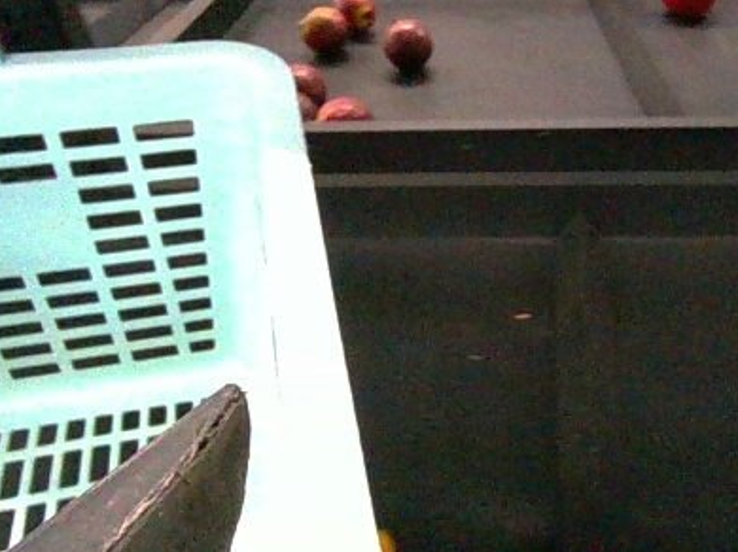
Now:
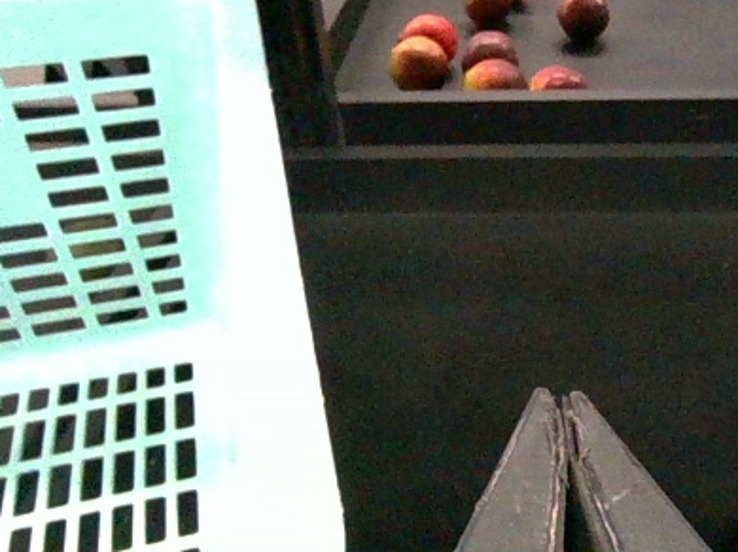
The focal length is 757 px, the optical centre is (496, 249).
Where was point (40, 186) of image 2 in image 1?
[89, 235]
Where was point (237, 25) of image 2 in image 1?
[275, 94]
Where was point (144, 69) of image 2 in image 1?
[189, 132]
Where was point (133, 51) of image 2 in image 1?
[180, 117]
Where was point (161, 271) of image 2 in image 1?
[193, 312]
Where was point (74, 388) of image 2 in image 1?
[108, 419]
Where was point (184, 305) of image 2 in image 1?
[212, 343]
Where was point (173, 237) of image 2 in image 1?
[205, 281]
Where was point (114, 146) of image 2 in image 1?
[158, 200]
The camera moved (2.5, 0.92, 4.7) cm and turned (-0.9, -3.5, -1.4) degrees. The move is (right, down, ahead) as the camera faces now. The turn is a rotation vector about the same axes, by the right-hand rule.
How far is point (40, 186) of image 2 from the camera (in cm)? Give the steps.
In image 1: (89, 235)
Lens distortion: small
With the camera's turn undone = (89, 235) rotated by (0.9, 3.5, 1.4) degrees = (147, 215)
Parallax in x = 147 - 40 = 107 px
Pixels from centre = 147 - 496 = -349 px
Depth = (focal length * move right - pixels from centre * move ahead) / parallax = (757 * 2.5 - (-349) * 4.7) / 107 = (1892.5 - (-1640.3)) / 107 = 3532.8 / 107 = 33.0 cm
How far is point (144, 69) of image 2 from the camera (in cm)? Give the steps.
In image 1: (189, 132)
Lens distortion: small
With the camera's turn undone = (189, 132) rotated by (0.9, 3.5, 1.4) degrees = (244, 116)
Parallax in x = 244 - 144 = 100 px
Pixels from centre = 244 - 496 = -252 px
Depth = (focal length * move right - pixels from centre * move ahead) / parallax = (757 * 2.5 - (-252) * 4.7) / 100 = (1892.5 - (-1184.4)) / 100 = 3076.9 / 100 = 30.8 cm
